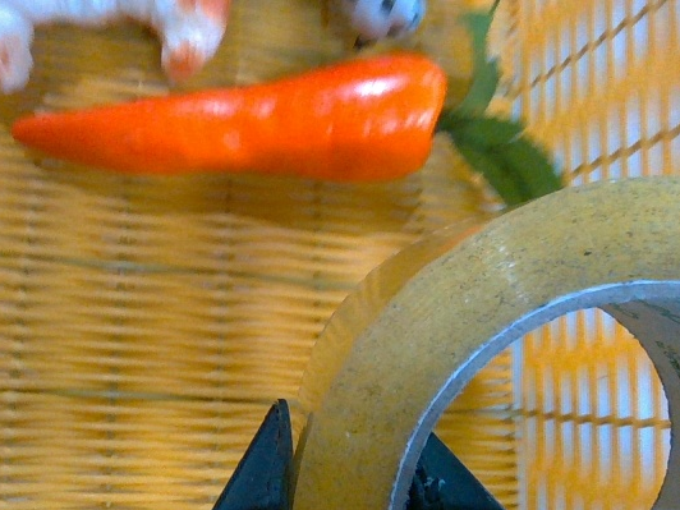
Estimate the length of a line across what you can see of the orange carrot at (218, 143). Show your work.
Physical size ≈ 11.9 cm
Opposite edges: (83, 164), (441, 109)
Size in pixels = √((441 - 83)² + (164 - 109)²) = 362 px
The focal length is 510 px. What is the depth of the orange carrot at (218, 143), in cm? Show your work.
Distance from the camera = focal length · physical size / size in pixels = 510 · 11.9 / 362 = 16.8 cm
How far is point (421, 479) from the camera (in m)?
0.078
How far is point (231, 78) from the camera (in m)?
0.188
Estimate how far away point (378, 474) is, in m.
0.075
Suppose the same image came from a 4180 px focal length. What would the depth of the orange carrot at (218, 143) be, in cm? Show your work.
Distance from the camera = focal length · physical size / size in pixels = 4180 · 11.9 / 362 = 137.4 cm
